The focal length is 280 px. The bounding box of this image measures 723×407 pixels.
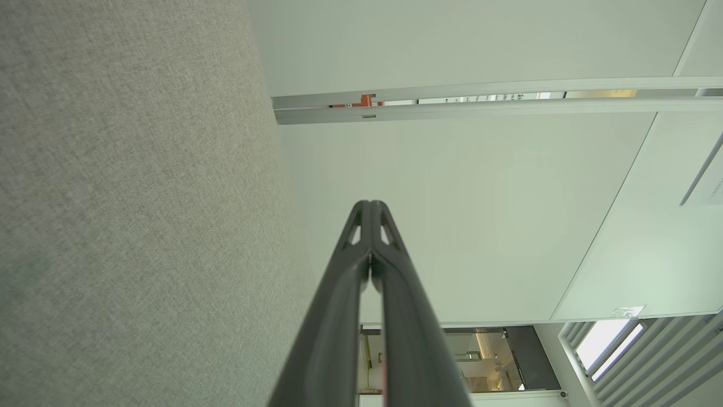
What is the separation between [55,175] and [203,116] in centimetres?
11.7

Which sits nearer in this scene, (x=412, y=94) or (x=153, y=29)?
(x=153, y=29)

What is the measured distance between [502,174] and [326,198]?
525 millimetres

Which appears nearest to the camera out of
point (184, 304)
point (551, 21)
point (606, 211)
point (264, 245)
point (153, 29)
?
point (153, 29)

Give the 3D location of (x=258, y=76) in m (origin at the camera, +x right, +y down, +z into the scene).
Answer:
(-0.123, -0.142, 0.328)

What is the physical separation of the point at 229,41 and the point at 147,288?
228 millimetres

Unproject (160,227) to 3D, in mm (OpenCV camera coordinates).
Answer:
(-131, 22, 177)

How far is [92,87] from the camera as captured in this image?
0.444 ft

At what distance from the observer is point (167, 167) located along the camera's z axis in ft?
0.60

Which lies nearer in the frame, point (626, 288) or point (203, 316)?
point (203, 316)

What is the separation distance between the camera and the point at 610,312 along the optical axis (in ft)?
3.65

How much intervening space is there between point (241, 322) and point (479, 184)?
0.73m

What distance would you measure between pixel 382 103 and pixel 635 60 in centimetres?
59.7

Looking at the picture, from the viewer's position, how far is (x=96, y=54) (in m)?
0.14

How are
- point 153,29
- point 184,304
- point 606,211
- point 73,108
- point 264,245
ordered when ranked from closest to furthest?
point 73,108
point 153,29
point 184,304
point 264,245
point 606,211

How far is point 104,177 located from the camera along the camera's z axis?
14.2 cm

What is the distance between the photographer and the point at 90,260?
0.441ft

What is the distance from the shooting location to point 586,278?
100.9 centimetres

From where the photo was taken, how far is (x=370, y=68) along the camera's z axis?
0.66 meters

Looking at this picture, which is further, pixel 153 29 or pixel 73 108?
pixel 153 29

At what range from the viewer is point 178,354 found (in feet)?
0.62

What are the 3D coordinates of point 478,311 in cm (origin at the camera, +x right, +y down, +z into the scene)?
(49.7, 50.0, 115.3)

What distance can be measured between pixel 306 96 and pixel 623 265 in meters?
1.24
